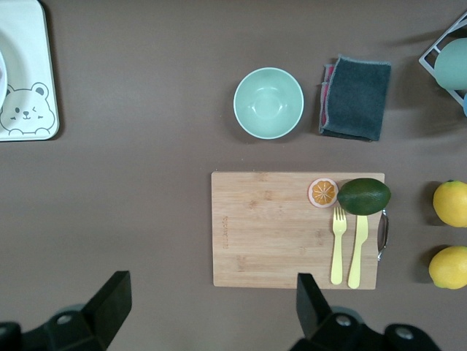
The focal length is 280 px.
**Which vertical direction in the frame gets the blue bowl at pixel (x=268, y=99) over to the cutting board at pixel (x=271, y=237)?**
down

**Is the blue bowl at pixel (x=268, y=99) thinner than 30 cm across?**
yes

